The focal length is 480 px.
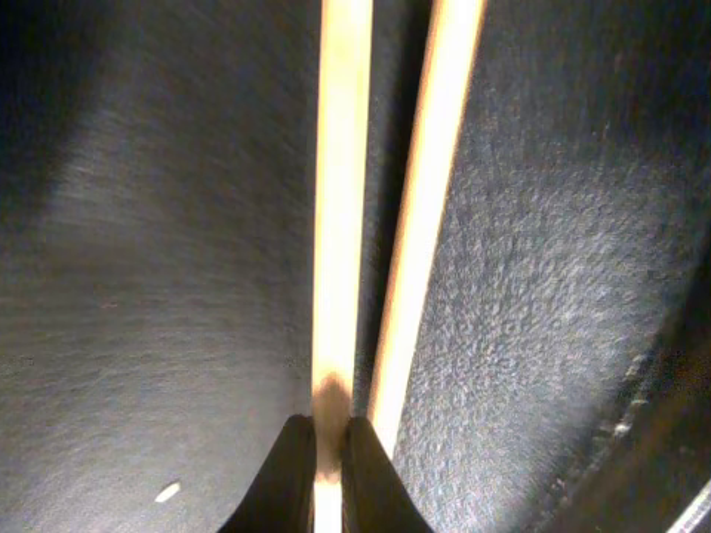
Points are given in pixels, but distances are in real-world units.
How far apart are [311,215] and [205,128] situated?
0.03 meters

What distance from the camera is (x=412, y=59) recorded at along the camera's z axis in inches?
3.14

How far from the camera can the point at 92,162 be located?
0.295 ft

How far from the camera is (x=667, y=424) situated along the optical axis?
4.24 inches

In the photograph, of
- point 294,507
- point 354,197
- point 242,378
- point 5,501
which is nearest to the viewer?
point 294,507

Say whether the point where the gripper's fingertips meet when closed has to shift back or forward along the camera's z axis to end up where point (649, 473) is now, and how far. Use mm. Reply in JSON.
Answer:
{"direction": "forward", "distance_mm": 18}

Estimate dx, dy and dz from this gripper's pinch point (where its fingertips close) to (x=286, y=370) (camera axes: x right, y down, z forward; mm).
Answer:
(-9, -11, 13)

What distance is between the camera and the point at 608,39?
0.258ft

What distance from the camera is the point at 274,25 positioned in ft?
0.26

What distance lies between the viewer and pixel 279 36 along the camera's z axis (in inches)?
3.15

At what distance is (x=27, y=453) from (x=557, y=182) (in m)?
0.14

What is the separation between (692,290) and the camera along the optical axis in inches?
3.75

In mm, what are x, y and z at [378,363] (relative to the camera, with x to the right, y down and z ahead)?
(5, 21, 103)

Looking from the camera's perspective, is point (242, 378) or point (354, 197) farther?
point (242, 378)

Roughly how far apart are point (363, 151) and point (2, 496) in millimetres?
140

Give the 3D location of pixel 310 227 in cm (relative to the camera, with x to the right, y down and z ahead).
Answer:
(-0.9, -0.8, 9.3)

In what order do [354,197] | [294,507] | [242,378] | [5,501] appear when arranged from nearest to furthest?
[294,507]
[354,197]
[242,378]
[5,501]

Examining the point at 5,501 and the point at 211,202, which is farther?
the point at 5,501

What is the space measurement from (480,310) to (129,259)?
0.241 feet

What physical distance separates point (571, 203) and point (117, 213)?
87mm

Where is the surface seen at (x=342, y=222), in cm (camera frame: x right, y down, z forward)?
(-0.2, -0.8, 9.0)

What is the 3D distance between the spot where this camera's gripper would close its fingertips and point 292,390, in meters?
0.02

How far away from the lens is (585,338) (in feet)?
0.33

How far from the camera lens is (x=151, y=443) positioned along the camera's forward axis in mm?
118

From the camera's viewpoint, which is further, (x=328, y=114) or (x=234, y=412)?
(x=234, y=412)

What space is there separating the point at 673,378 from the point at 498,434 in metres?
0.04

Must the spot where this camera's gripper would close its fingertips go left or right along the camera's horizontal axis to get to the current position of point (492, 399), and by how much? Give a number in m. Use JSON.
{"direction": "right", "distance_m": 0.036}
